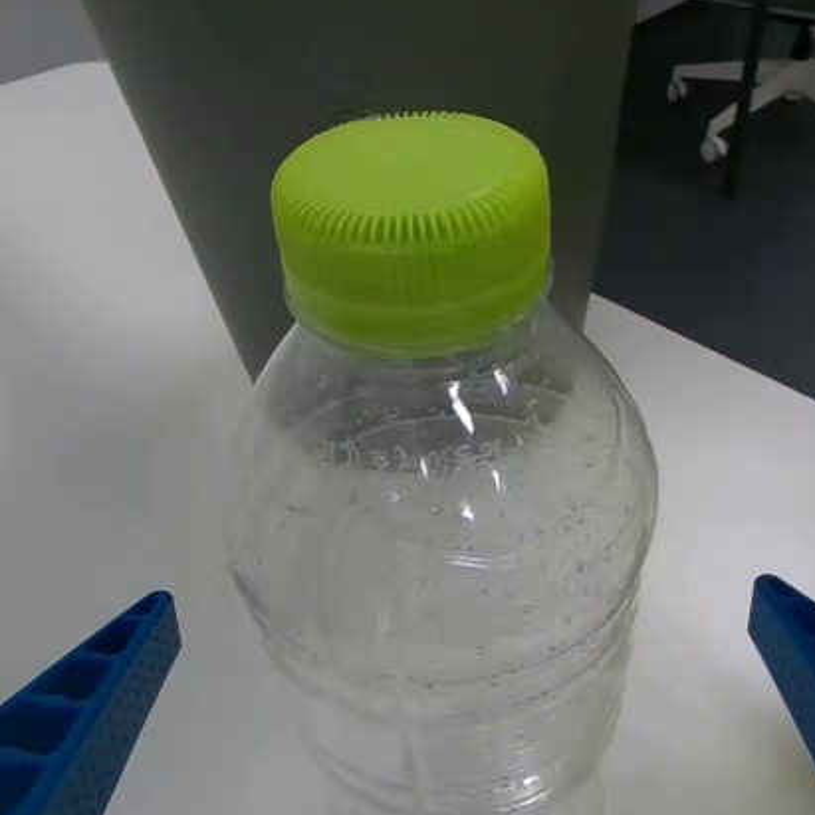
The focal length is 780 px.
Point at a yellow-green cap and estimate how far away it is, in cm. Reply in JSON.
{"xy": [425, 236], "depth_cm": 7.7}
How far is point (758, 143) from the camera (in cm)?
214.5
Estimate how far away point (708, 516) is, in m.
0.300
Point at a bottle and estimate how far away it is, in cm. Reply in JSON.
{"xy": [445, 530], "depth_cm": 9.1}
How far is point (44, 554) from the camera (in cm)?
30.4
